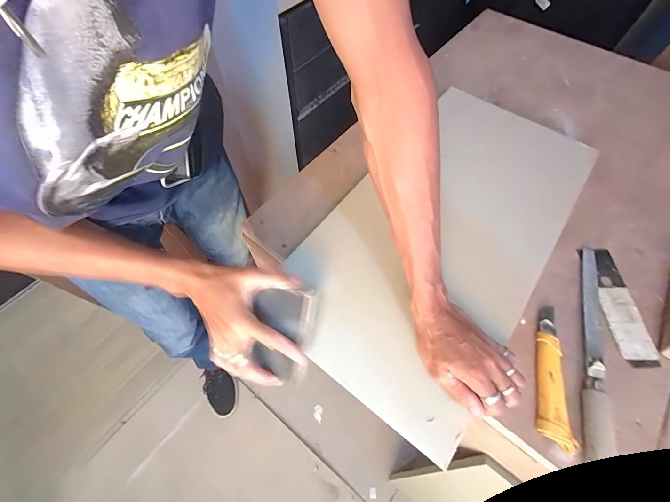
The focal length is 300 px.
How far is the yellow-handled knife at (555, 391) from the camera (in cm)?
38.1
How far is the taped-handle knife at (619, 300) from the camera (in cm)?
44.1
